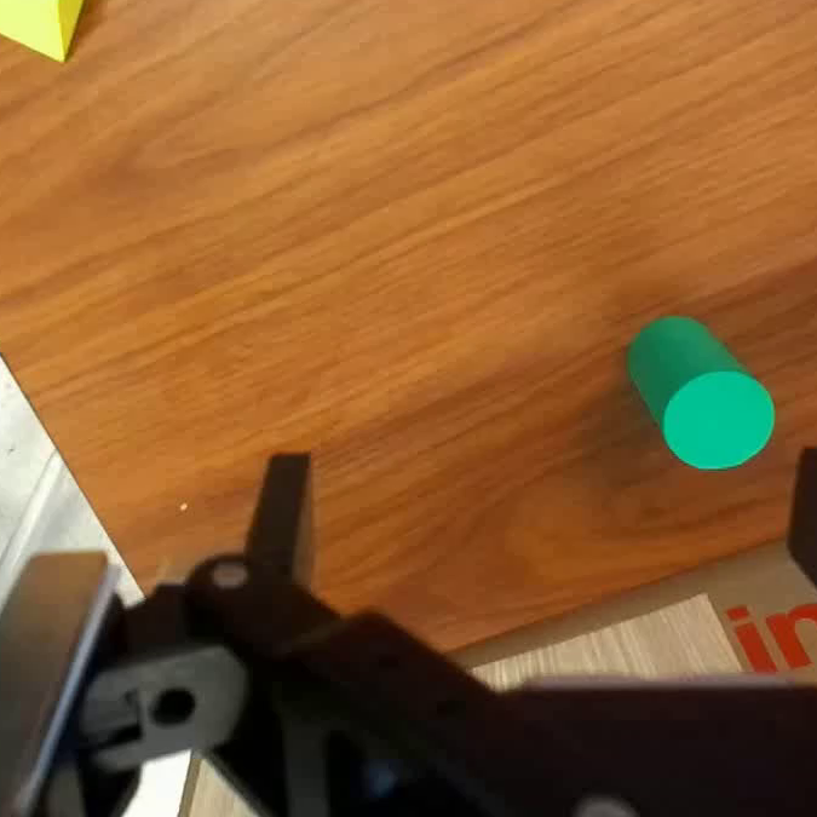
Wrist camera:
Tell me if the green cylinder is wider than 5 cm. Answer yes or no.
no
What depth would a depth sensor at the camera report for the green cylinder, in cm?
25 cm
